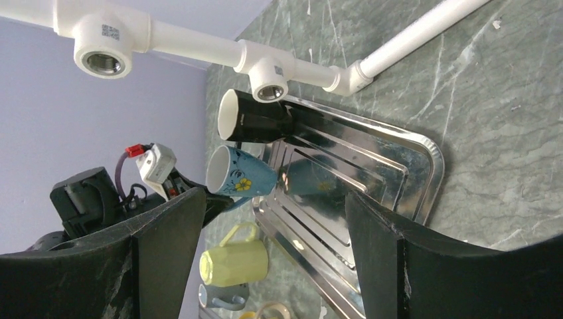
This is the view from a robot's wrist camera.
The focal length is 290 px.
> Along the approach direction, how far must the gripper still advance to reach the blue mug near [241, 176]? [mm] Number only.
195
> Along the approach direction, how far must the gripper still advance to reach the metal tray near [346, 152]? [mm] Number only.
184
> Along the approach direction, how far must the gripper still advance to reach the black mug near [253, 122]? [mm] Number only.
253
> lateral delta fingertips to the blue mug near [241, 176]
[mm]
68 to the left
> gripper to the metal tray near [346, 152]: go left or go right?
right
> What lateral correction lines the TCP up with the black mug near [253, 122]? [mm]
48 to the left
